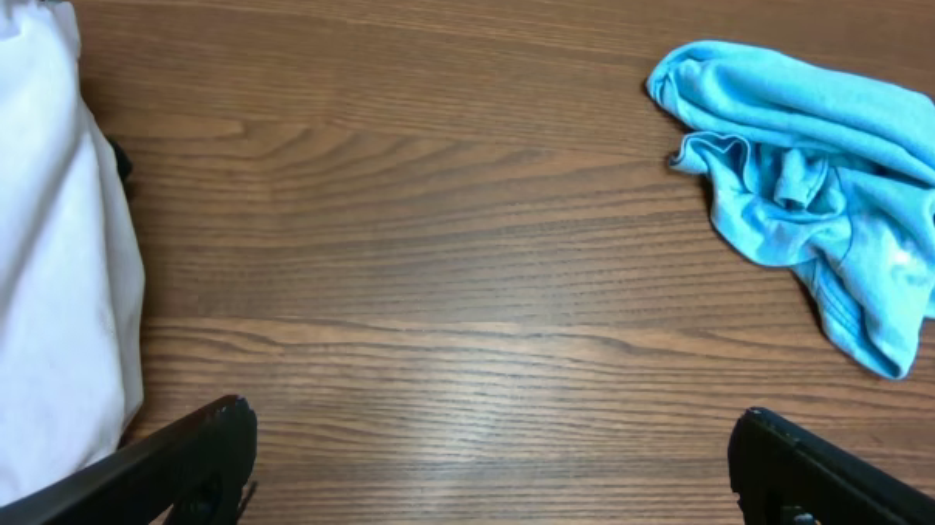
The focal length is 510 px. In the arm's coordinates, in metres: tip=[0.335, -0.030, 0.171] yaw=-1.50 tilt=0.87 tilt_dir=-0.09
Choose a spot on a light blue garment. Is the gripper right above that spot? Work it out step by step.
Light blue garment: at (847, 174)
Going straight down, the gripper lands at: (428, 445)
Gap right in the image ≈ 0.269 m
Gap up in the image ≈ 0.172 m
Image right, in the arm's axes = (cos(yaw), sin(yaw)) = (cos(-1.50), sin(-1.50)) = (0.071, -0.997)
Image up, in the arm's axes = (-sin(yaw), cos(yaw)) = (0.997, 0.071)
Move = gap right × image right + gap up × image up = 0.269 × (0.071, -0.997) + 0.172 × (0.997, 0.071) = (0.191, -0.256) m
Goal = tip + move = (0.335, -0.030) + (0.191, -0.256) = (0.526, -0.286) m
Length of the move = √(0.191² + (-0.256)²) = 0.319 m
Lined up (within 0.02 m)? 0.319 ≥ 0.02, so no
